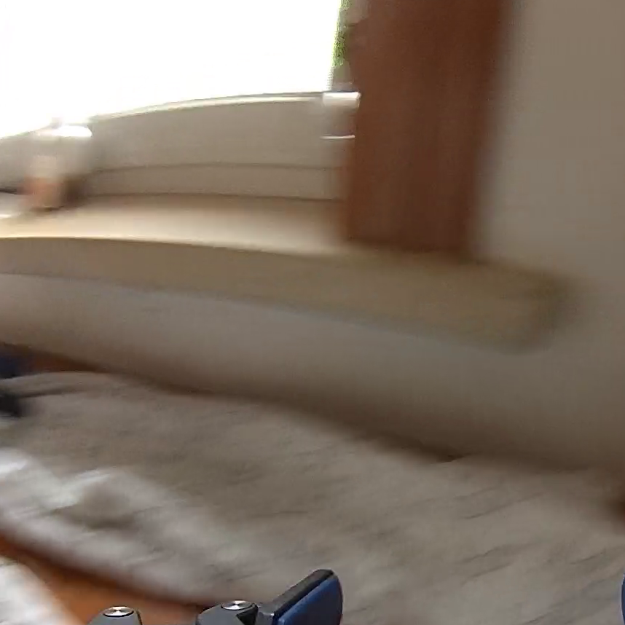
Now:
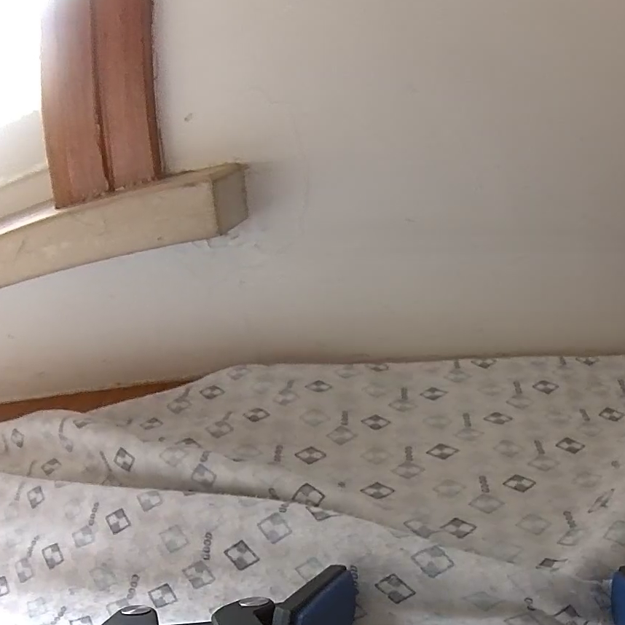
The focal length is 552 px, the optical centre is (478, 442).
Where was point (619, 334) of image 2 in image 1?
out of view
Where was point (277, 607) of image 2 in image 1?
on the gripper
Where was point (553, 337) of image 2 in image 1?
out of view
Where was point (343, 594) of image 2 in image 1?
on the gripper
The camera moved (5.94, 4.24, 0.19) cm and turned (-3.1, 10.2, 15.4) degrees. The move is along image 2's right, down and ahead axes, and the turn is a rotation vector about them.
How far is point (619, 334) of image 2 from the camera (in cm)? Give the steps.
In image 1: out of view, so can't triangulate
Depth ≈ 28.5 cm
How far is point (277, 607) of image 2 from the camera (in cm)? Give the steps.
In image 1: it moves with the camera, so can't triangulate
Depth ≈ 9.7 cm
